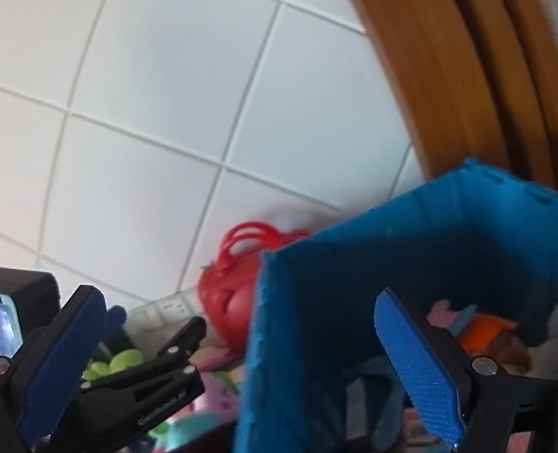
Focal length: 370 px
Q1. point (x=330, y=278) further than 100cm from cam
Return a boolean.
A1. False

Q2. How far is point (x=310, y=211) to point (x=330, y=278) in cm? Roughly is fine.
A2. Best guess: 29cm.

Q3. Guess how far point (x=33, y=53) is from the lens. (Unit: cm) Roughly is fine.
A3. Point (x=33, y=53) sits about 72cm away.

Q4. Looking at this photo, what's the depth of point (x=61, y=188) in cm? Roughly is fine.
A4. That's 84cm.

